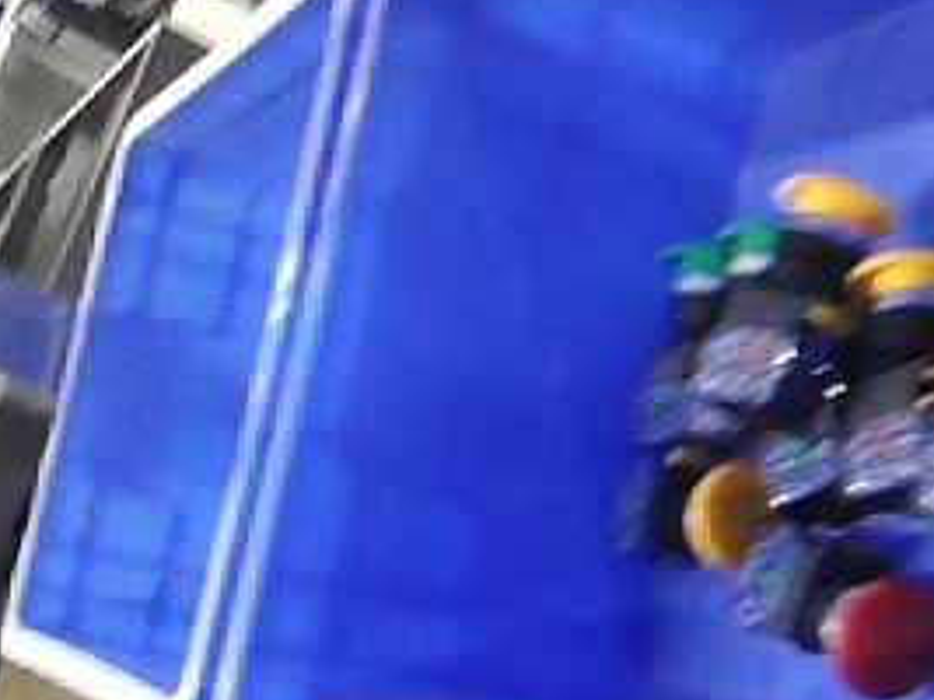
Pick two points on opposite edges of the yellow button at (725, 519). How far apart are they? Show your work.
Real size ≈ 3.5 cm
Edges: (725, 463), (725, 565)
Apparent size = 565 - 463 = 102 px
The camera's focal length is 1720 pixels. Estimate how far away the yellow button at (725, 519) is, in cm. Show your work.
Distance from the camera = focal length × real size / apparent size = 1720 × 3.5 / 102 = 59.0 cm
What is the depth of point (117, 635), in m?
1.038
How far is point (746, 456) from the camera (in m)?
0.603
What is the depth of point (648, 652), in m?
0.662
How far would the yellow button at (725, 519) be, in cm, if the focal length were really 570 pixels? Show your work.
Distance from the camera = focal length × real size / apparent size = 570 × 3.5 / 102 = 19.6 cm
